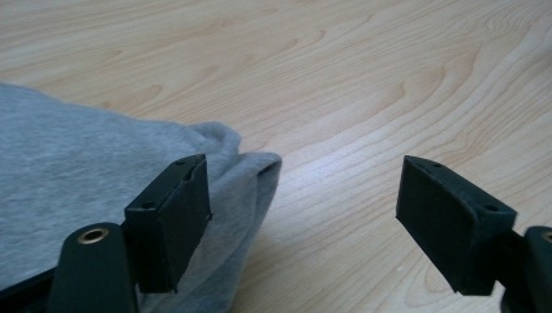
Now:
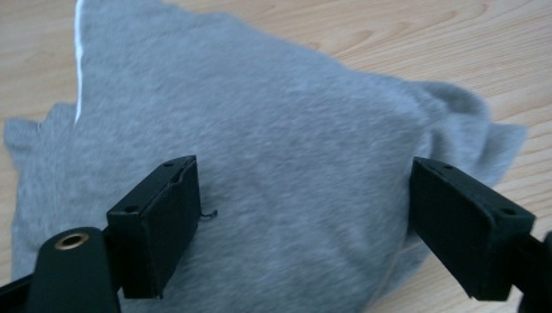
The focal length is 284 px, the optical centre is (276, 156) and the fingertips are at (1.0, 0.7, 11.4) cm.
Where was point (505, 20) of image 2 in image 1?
[339, 43]
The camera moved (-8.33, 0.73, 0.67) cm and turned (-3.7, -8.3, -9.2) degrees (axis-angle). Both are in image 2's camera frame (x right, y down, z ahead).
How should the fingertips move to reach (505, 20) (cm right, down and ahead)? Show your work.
In image 1: (339, 43)
Lens distortion: small
Corrected for the turn = (339, 43) rotated by (3.7, 8.3, 9.2) degrees = (407, 31)
Shift in x = 407 - 505 = -98 px
Pixels from centre = 407 - 276 = 131 px
Depth = (focal length * move right - pixels from centre * move ahead) / shift = (284 * (-8.33) - 131 * 0.67) / (-98) = (-2365.72 - 87.77) / (-98) = -2453.49 / (-98) = 25.0 cm
Right of the camera: about 20.4 cm
Down from the camera: about -12.2 cm
From the fingertips = (right, down, depth) - fingertips = (20.4, -12.2, 25.0) - (1.0, 0.7, 11.4) = (19.4, -12.9, 13.6) cm
Between the fingers? no
